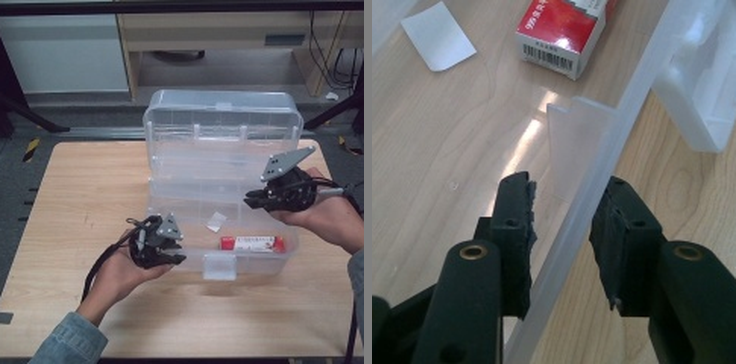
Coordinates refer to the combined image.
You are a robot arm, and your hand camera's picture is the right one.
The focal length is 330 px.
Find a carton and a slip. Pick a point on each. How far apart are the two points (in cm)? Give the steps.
Carton: pixel (561, 29), depth ≈ 18.1 cm
Slip: pixel (438, 35), depth ≈ 21.8 cm
Difference across the image ≈ 7.9 cm
Depth difference = 21.8 - 18.1 = 3.7 cm
Straight-line distance = √(difference across the image² + depth difference²) = √(7.9² + 3.7²) = 8.7 cm
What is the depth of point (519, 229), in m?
0.074
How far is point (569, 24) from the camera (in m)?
0.182
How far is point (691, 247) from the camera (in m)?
0.070
